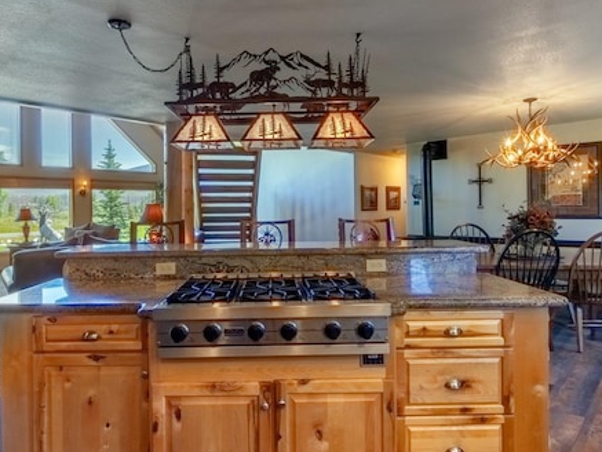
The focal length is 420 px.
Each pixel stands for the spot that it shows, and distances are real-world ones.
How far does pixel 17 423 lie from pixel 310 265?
61.1 inches

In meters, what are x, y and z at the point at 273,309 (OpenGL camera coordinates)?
(-0.11, -0.33, -1.65)

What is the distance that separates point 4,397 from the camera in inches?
66.8

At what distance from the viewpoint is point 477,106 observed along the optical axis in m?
4.75

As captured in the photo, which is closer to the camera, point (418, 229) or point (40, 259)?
point (40, 259)

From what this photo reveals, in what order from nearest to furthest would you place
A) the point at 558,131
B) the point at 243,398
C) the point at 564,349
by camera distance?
the point at 243,398 → the point at 564,349 → the point at 558,131

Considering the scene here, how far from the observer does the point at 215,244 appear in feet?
9.28

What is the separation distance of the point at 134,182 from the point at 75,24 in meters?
8.44

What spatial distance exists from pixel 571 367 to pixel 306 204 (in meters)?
5.77

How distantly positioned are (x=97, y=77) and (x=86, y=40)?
0.81 meters

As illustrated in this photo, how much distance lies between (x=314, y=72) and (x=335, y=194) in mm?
4816

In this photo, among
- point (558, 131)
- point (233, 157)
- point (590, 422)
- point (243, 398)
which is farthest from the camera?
point (233, 157)

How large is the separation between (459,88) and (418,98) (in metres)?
0.44

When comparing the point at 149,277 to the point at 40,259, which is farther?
the point at 40,259

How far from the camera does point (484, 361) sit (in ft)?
6.11

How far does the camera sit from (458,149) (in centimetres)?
684

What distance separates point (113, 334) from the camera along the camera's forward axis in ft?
5.69

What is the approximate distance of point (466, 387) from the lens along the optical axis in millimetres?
1864

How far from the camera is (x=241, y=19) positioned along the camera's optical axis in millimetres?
2409

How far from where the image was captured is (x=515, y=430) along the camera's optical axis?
188cm

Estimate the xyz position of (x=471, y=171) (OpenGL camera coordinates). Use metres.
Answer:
(2.61, 0.85, -6.70)

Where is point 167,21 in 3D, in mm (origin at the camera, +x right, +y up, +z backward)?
(-785, 1197, -2369)
